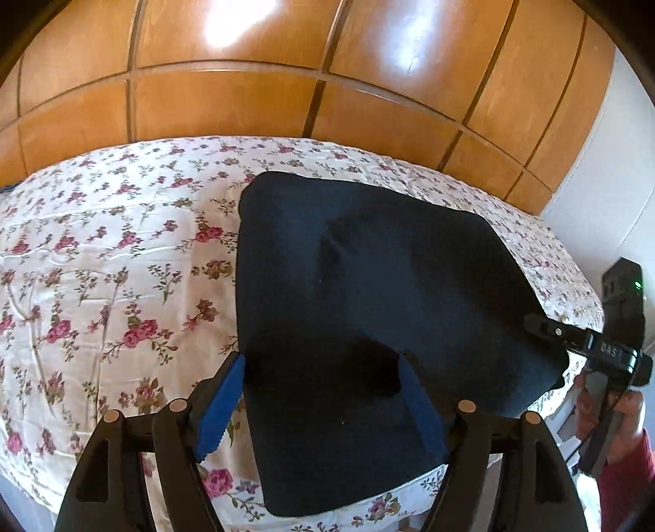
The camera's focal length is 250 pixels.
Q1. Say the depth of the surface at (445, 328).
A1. 6.1 inches

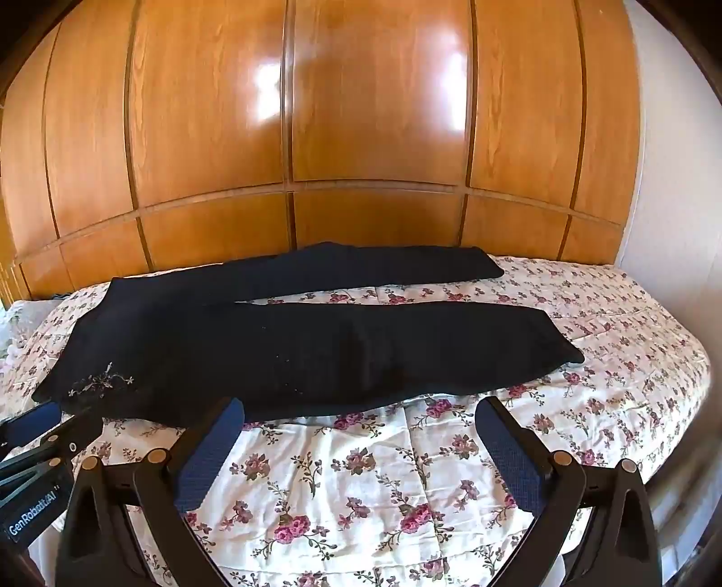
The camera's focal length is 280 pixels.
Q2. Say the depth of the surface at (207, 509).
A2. 6.7 inches

